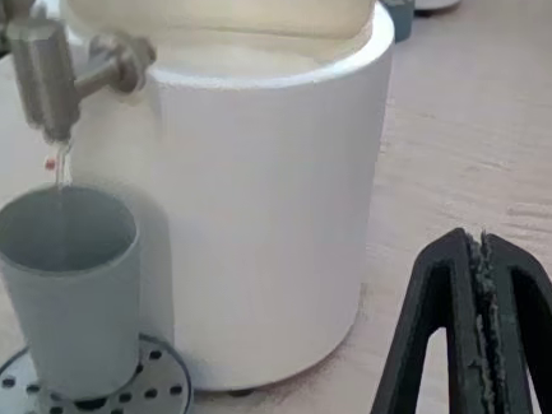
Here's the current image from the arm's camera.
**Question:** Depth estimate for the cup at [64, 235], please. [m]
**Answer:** about 0.478 meters

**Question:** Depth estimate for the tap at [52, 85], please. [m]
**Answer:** about 0.394 meters

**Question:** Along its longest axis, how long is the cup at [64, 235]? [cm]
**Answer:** about 12.5 centimeters

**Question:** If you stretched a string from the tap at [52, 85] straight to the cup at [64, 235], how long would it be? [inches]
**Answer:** about 4.3 inches

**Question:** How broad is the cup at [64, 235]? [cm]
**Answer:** about 6.9 centimeters

